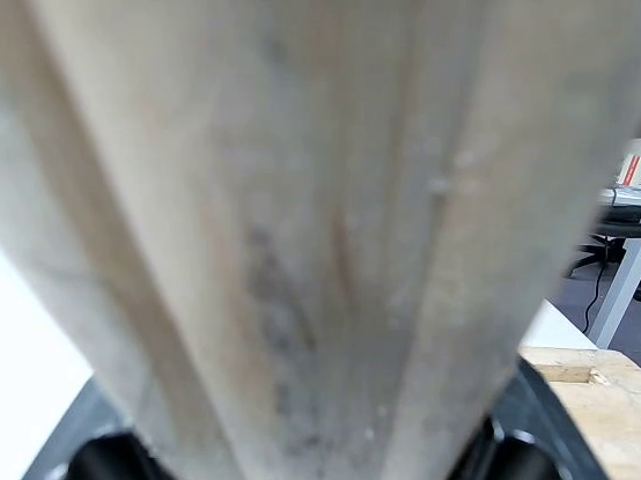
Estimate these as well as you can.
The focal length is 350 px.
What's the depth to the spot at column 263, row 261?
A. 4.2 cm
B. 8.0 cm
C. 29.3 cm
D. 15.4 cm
A.
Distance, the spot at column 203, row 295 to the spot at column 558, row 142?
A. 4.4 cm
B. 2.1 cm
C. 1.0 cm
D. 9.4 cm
A.
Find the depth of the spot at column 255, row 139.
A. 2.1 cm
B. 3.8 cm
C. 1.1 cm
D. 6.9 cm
B.
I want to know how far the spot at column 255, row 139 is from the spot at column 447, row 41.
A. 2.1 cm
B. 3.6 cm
A.
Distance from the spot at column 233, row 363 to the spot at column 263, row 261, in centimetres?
1.6 cm
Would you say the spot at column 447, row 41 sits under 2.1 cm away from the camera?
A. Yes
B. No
B.
